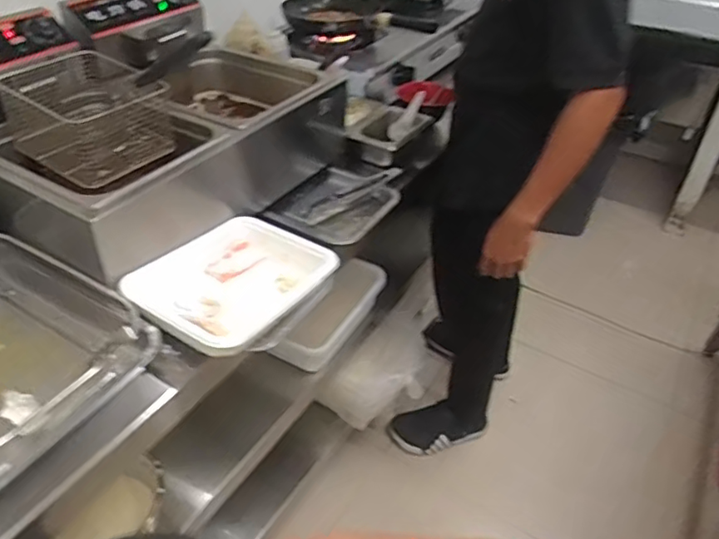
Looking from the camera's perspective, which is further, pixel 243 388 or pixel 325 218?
pixel 243 388

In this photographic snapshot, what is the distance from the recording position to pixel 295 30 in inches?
52.14

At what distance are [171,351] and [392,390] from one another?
0.720m

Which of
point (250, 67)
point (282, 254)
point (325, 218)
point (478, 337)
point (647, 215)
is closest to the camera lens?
point (282, 254)

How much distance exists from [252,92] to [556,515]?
1.482 m

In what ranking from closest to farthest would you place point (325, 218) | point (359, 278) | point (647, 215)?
point (325, 218) → point (359, 278) → point (647, 215)

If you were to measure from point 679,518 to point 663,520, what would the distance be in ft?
0.131

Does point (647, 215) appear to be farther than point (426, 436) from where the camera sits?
Yes

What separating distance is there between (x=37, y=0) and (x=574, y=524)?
1.879 meters

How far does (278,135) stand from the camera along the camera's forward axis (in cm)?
113.0

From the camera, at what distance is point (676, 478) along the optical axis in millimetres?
1705

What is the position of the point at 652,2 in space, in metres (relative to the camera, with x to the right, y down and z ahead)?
(0.961, -0.886, 1.988)

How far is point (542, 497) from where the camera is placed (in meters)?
1.782

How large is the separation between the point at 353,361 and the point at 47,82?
2.720ft

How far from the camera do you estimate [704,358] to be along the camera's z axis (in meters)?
1.755

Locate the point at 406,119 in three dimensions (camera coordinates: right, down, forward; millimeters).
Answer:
(92, -304, 1181)

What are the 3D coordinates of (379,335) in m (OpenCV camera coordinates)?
(0.041, 0.151, 1.348)

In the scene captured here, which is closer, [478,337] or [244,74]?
[244,74]

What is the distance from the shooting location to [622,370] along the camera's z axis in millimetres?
1755

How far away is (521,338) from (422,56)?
88.1cm

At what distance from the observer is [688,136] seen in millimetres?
2285

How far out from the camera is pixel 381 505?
1.572m

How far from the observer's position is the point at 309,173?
1134 mm
